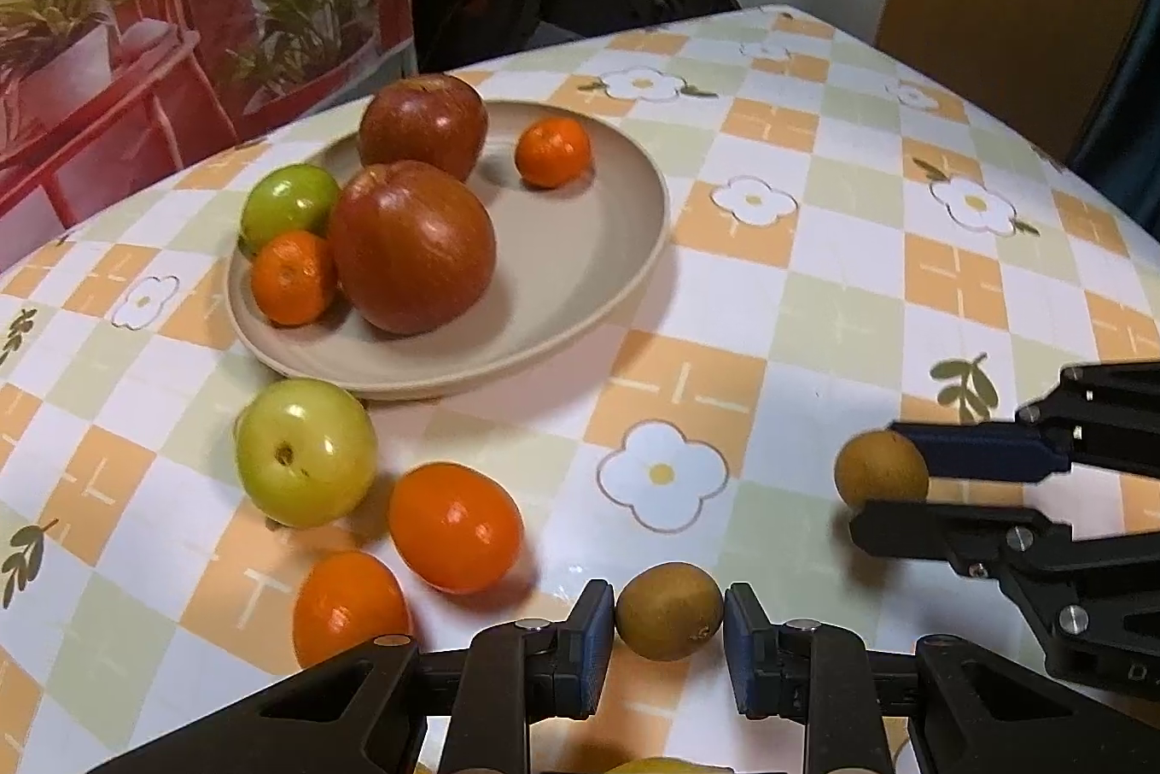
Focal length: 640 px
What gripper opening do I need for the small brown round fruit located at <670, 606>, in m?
0.027m

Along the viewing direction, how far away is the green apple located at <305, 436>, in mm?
164mm

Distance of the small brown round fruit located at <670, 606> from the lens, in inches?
6.0in

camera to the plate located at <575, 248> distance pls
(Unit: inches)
10.5in

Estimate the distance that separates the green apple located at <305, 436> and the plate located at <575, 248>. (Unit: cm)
14.7cm

